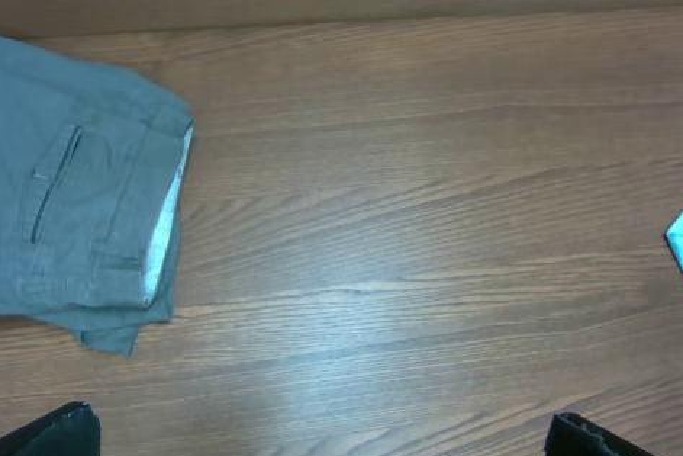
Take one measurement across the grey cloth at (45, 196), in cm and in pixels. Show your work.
Real size ≈ 26.7 cm
Edges: (22, 313), (73, 60)
Apparent size = √((73 − 22)² + (313 − 60)²) = 258 px
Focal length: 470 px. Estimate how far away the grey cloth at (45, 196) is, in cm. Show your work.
Distance = focal length × real size / apparent size = 470 × 26.7 / 258 = 48.6 cm
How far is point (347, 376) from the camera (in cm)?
51.9
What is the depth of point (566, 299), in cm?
57.2
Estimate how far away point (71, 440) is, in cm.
8.6
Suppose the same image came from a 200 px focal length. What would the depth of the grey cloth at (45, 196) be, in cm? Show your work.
Distance = focal length × real size / apparent size = 200 × 26.7 / 258 = 20.7 cm
